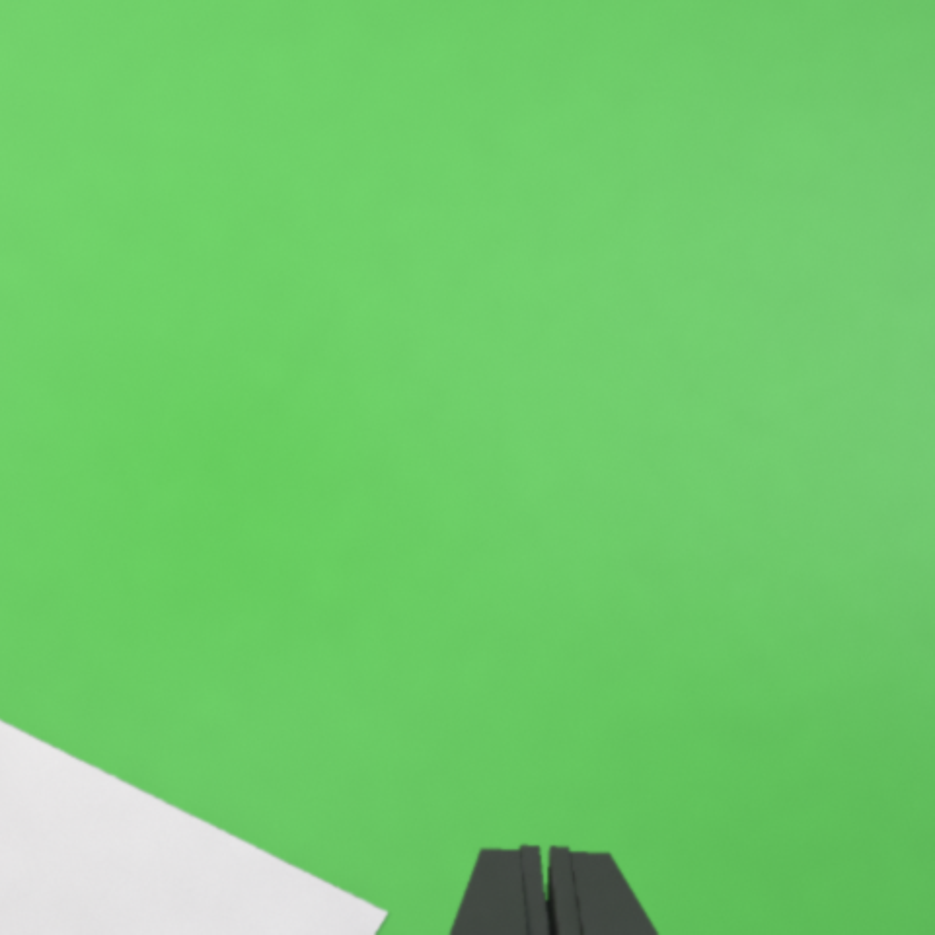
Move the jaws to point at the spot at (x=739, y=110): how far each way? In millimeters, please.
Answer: right: 47, then up: 89
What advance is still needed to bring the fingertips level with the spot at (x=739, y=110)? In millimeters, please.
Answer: 129
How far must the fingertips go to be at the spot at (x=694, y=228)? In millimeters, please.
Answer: 145
